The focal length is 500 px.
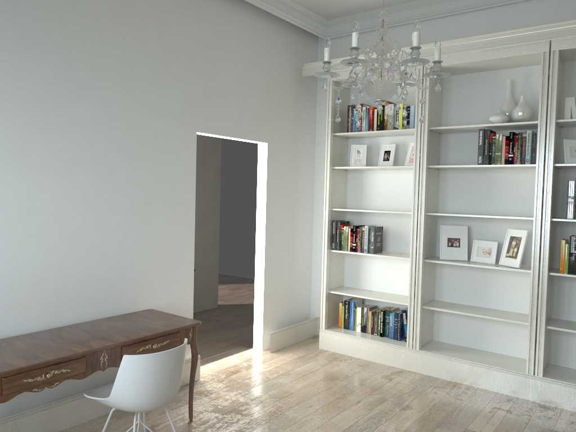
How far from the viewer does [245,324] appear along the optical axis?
18.9 feet

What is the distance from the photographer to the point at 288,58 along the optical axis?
494 centimetres

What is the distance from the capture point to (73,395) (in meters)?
3.27

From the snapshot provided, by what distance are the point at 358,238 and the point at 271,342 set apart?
1.30 m

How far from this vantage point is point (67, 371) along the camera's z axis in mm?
2561

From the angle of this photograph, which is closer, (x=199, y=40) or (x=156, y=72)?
(x=156, y=72)

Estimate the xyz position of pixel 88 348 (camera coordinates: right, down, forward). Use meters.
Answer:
(-1.07, 0.71, 2.68)

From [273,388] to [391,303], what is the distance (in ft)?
5.20

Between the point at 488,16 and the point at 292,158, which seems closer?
the point at 488,16

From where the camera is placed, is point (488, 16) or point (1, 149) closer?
point (1, 149)

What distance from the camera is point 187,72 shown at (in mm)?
3910

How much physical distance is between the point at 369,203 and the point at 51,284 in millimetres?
3035

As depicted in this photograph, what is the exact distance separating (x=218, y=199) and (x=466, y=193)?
3255 millimetres

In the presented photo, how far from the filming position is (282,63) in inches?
192

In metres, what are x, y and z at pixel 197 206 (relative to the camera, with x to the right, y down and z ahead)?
(-1.14, -0.12, 6.24)

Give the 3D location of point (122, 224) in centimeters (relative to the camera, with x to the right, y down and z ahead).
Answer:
(-117, 6, 351)

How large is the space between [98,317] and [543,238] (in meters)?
3.26

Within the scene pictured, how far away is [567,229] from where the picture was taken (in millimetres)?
3968

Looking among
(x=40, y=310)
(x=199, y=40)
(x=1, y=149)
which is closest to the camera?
(x=1, y=149)

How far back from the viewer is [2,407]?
2.92 meters

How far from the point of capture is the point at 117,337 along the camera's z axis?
114 inches

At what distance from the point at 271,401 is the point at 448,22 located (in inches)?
141

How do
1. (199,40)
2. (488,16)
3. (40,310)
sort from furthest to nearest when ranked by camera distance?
(488,16)
(199,40)
(40,310)
